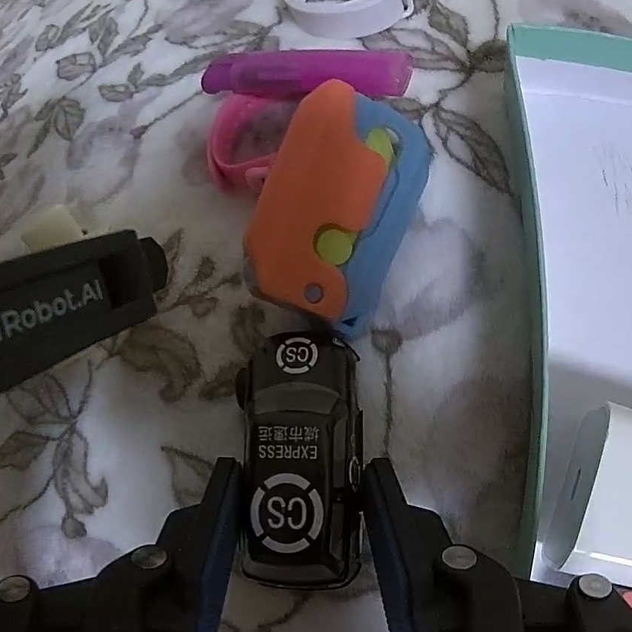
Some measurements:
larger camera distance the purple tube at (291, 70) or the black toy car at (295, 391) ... the purple tube
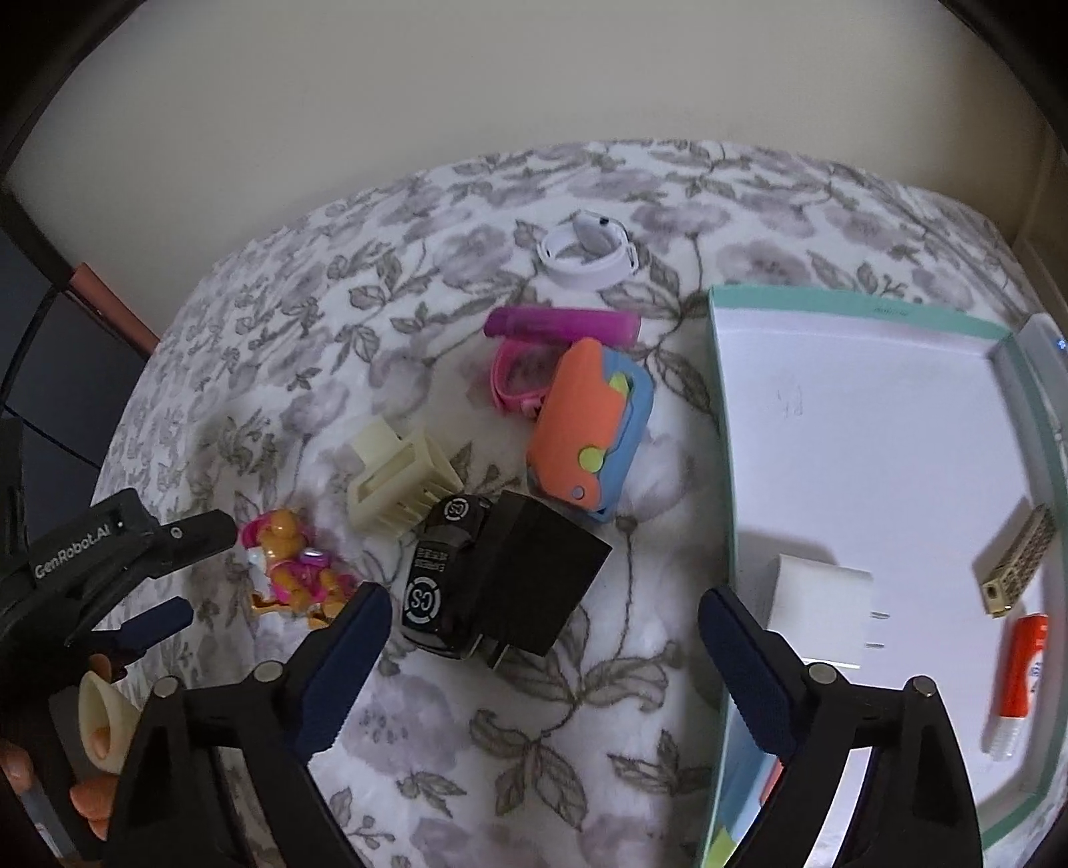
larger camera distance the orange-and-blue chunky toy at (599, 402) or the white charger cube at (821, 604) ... the orange-and-blue chunky toy
